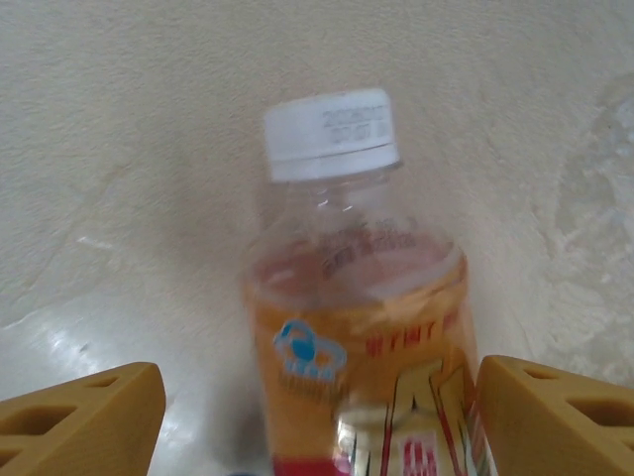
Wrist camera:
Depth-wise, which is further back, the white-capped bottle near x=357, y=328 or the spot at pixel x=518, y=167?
The spot at pixel x=518, y=167 is further.
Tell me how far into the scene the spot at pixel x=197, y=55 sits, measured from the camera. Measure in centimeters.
Estimated at 10.9 centimeters.
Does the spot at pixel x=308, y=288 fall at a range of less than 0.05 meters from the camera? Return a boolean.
false
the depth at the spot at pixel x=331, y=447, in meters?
It's about 0.081 meters away.
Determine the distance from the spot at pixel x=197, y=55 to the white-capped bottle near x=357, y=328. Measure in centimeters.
I'd say 8.8 centimeters.
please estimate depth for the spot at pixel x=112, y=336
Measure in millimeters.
Approximately 124 millimeters.
